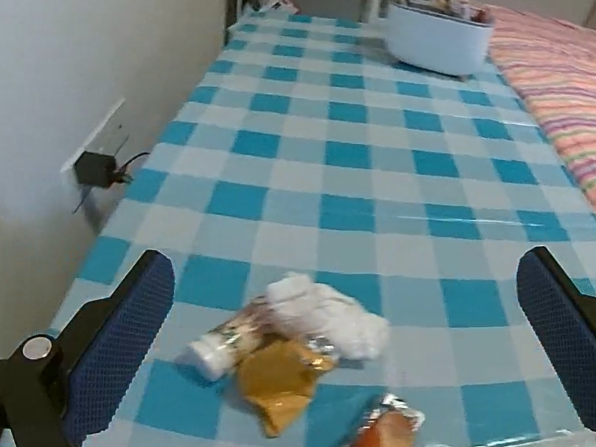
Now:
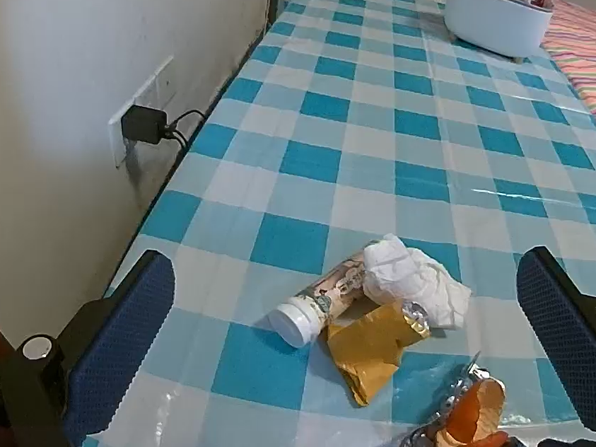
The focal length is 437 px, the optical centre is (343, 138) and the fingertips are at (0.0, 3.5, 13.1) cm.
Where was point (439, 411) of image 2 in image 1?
[350, 441]
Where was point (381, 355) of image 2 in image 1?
[289, 388]
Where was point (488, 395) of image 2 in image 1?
[396, 426]
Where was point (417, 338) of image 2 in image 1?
[320, 371]
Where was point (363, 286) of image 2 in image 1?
[271, 322]
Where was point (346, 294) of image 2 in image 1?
[256, 330]
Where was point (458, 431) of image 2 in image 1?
out of view
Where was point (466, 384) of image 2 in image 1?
[378, 414]
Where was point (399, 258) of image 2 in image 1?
[301, 294]
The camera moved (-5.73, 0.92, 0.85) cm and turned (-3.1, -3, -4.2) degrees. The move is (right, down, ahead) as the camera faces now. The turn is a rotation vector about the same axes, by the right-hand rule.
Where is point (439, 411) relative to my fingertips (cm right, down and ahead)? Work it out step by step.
In image 1: (350, 441)
Lens distortion: too large to triangulate
Depth ≈ 22.0 cm
Right of the camera ≈ 5.8 cm
Down from the camera ≈ 16.4 cm
Offset = (right, down, depth) - fingertips = (5.8, 16.4, 22.0) - (0.0, 3.5, 13.1) = (5.8, 12.9, 8.9) cm
Would closing now pinch that exact spot? no
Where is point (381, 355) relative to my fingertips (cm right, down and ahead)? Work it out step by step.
In image 1: (289, 388)
Lens distortion: too large to triangulate
Depth ≈ 25.0 cm
Right of the camera ≈ 2.4 cm
Down from the camera ≈ 13.7 cm
Offset = (right, down, depth) - fingertips = (2.4, 13.7, 25.0) - (0.0, 3.5, 13.1) = (2.4, 10.2, 11.9) cm
Would closing now pinch that exact spot? no
